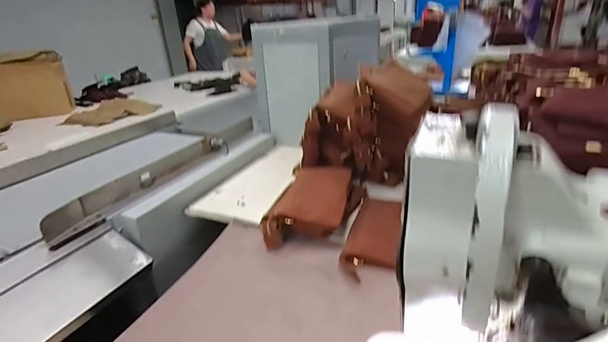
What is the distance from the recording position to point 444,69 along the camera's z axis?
2.11 m

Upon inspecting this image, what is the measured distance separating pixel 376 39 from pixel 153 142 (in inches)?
40.43

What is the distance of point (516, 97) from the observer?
44.06 inches

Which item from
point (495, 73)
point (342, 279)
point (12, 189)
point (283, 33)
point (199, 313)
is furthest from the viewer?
point (495, 73)

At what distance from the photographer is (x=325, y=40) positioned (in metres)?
1.15

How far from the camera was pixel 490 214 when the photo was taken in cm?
14.9

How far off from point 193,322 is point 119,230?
0.36 metres

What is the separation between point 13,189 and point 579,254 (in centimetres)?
124.2

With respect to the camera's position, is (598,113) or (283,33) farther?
(283,33)

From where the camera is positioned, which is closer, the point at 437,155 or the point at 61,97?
the point at 437,155

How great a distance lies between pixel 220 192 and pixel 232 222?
19.9 centimetres

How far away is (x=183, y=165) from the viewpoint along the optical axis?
1.05m

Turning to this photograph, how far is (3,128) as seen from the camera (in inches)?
64.08

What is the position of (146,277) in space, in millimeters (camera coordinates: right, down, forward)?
(-350, 237, 792)

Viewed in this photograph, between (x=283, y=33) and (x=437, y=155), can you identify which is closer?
(x=437, y=155)

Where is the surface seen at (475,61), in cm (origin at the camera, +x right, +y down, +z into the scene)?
(103.2, -66.0, 214.5)

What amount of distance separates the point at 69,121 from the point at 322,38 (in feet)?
4.49

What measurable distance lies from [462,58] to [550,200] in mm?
2332

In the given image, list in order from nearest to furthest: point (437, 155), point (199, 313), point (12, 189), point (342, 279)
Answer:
point (437, 155), point (199, 313), point (342, 279), point (12, 189)

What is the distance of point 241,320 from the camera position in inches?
23.79

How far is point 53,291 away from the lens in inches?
26.88

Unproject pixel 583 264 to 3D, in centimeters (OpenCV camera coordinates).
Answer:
(13.8, 4.6, 17.6)

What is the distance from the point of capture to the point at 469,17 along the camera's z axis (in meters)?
2.07
